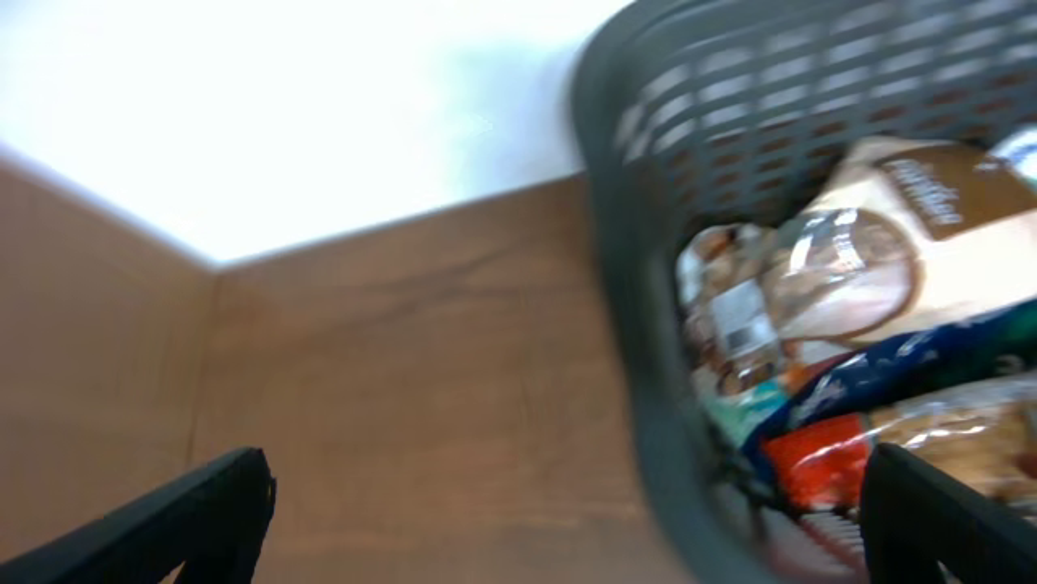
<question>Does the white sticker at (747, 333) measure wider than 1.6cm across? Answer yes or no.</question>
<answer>yes</answer>
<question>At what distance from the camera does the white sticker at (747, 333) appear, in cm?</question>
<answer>37.1</answer>
